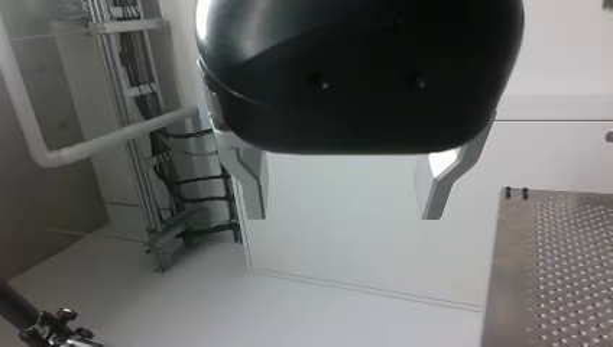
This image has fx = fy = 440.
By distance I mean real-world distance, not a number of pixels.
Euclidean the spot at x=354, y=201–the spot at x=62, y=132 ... 170 centimeters
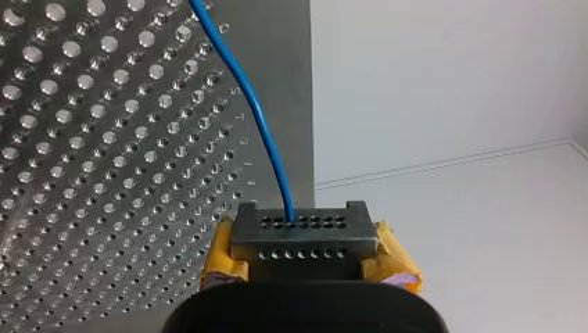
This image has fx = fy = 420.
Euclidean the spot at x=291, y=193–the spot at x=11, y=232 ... 21 centimeters
